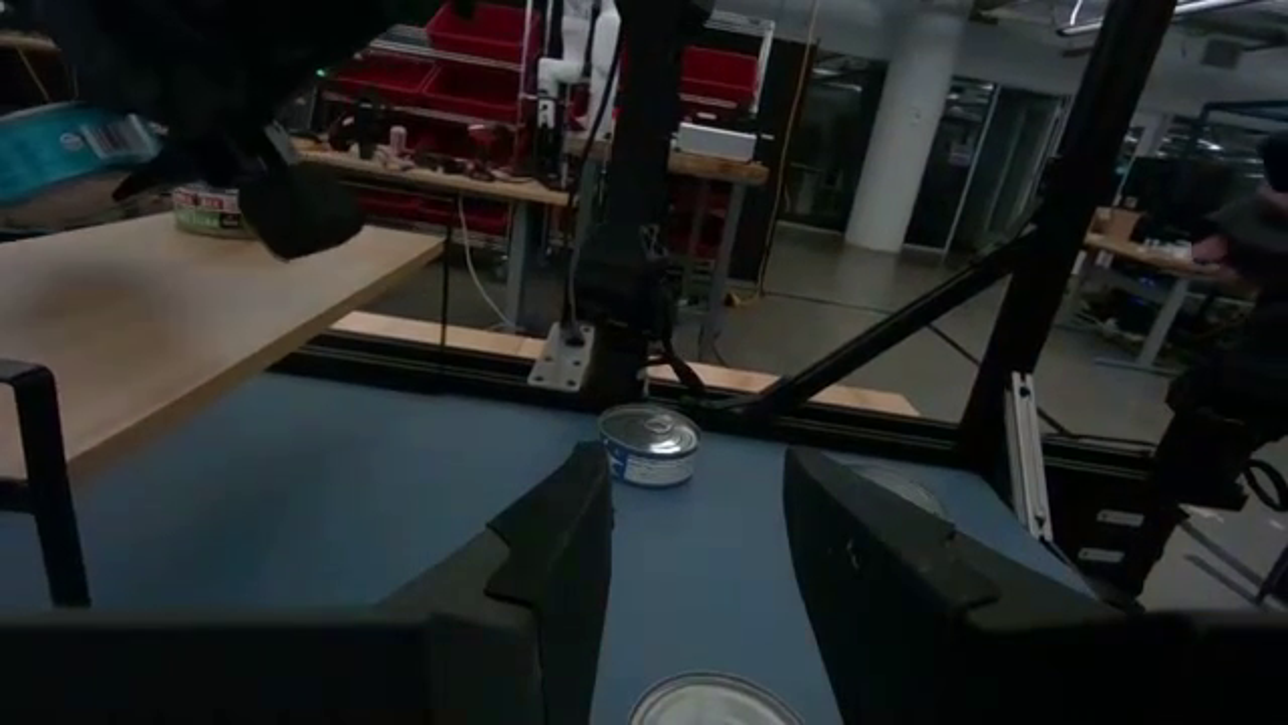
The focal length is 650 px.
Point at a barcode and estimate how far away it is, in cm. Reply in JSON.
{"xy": [117, 139], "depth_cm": 31.2}
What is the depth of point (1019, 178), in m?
4.731
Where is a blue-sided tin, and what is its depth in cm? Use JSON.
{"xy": [651, 436], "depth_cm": 53.1}
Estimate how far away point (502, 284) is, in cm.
343.4
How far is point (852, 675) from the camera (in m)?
0.081
